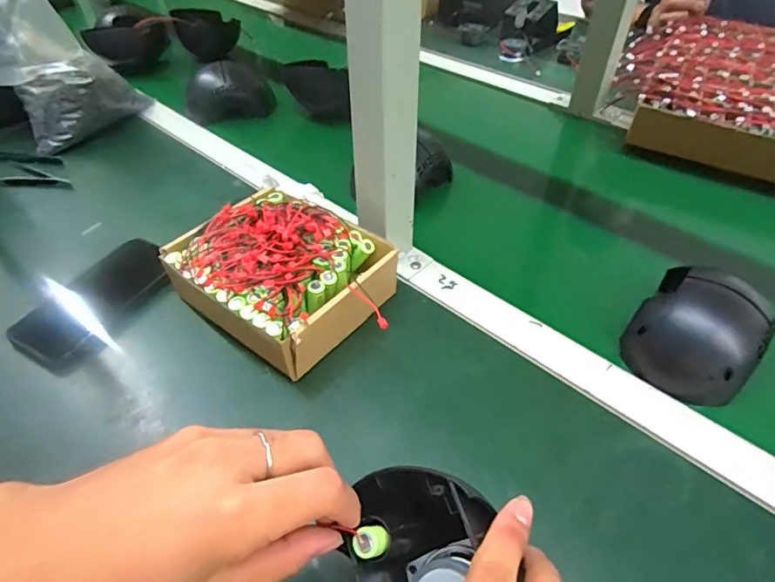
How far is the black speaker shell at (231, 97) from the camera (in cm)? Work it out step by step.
Edges: (186, 96), (275, 96)
Real size ~ 13.1 cm
Size in pixels = 275 - 186 = 89 px
Focal length ~ 490 px
Depth = focal length * real size / size in pixels = 490 * 13.1 / 89 = 72.1 cm
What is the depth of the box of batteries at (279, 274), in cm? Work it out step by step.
Edges: (210, 219), (358, 327)
Real size ~ 16.1 cm
Size in pixels = sqrt((358 - 210)**2 + (327 - 219)**2) = 183 px
Depth = focal length * real size / size in pixels = 490 * 16.1 / 183 = 43.1 cm
